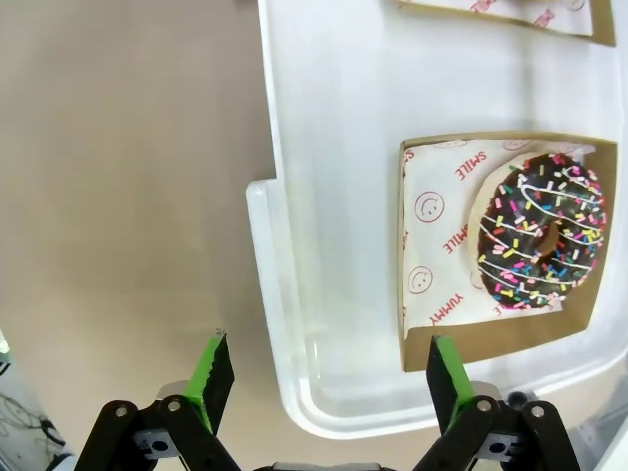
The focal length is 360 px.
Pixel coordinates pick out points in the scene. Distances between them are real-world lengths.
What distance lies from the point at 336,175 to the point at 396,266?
0.06 m

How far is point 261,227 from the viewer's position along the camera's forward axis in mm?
179

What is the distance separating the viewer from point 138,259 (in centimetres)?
21.3

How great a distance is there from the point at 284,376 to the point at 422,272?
105mm

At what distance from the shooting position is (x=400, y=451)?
0.919 feet

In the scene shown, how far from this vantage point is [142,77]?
0.581ft

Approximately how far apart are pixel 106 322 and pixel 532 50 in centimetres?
33.2

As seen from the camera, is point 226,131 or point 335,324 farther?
point 335,324

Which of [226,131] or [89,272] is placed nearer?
[226,131]

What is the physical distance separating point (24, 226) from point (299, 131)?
0.21 m

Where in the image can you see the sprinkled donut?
(539, 234)

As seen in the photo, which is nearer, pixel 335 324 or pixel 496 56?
pixel 496 56

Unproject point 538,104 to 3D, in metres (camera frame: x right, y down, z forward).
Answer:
(0.133, -0.079, 0.178)

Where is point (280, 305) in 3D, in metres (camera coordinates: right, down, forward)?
(-0.018, 0.038, 0.194)

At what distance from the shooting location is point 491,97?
17.8cm

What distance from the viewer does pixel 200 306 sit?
22.5 centimetres

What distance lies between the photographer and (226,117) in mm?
188

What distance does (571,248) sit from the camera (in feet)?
0.56
